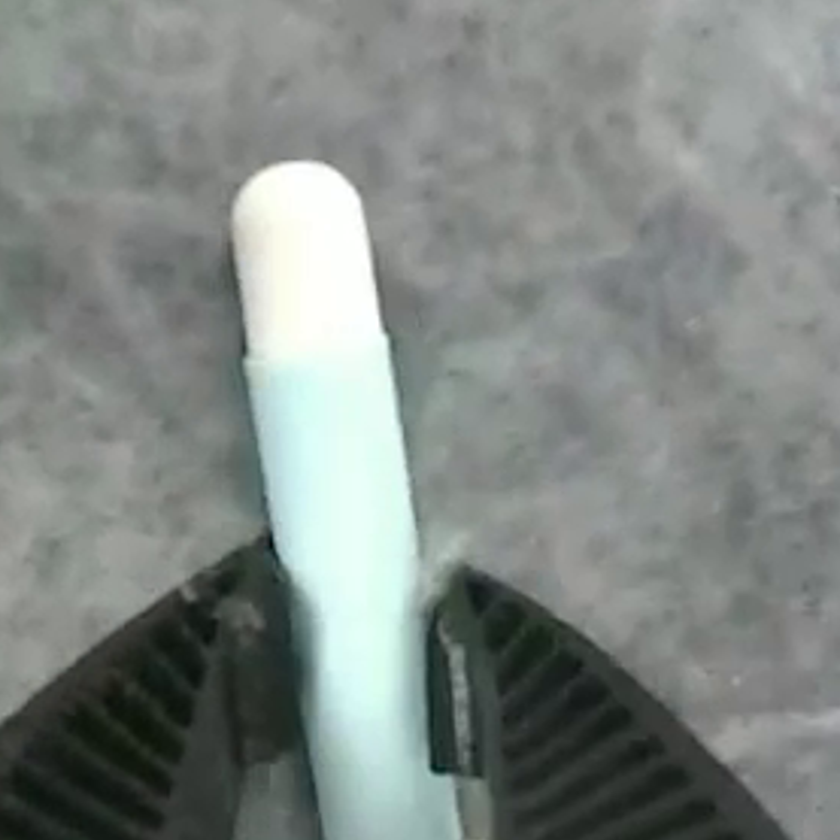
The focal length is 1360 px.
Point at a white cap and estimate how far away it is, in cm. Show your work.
Pixel: (304, 262)
Edge pixels: (290, 165), (317, 354)
Size in pixels = sqrt((317 - 290)^2 + (354 - 165)^2) = 191 px
Real size: about 1.8 cm
Distance from the camera = focal length * real size / size in pixels = 1360 * 1.8 / 191 = 12.8 cm
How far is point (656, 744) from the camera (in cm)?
10.8
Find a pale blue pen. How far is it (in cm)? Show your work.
Pixel: (316, 344)
Edge pixels: (298, 644), (418, 624)
Size in pixels = sqrt((418 - 298)^2 + (644 - 624)^2) = 122 px
Real size: about 1.1 cm
Distance from the camera = focal length * real size / size in pixels = 1360 * 1.1 / 122 = 12.3 cm
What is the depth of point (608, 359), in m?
0.142
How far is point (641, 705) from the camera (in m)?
0.112
